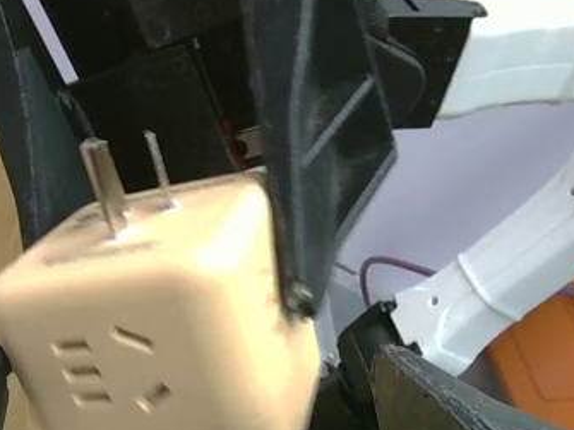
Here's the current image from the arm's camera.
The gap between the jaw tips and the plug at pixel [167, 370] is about 1.5 centimeters.
